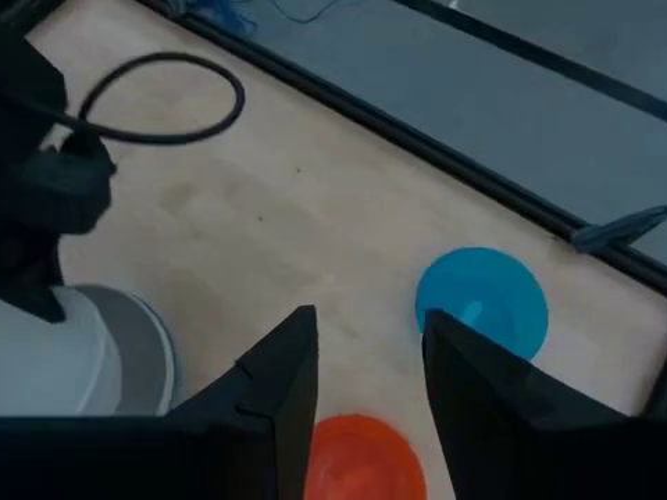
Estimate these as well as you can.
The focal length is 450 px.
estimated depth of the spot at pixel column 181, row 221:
1.6 feet
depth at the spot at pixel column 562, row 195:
4.3 feet
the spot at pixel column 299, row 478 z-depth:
0.3 feet
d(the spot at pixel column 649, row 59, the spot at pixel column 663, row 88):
0.4 feet
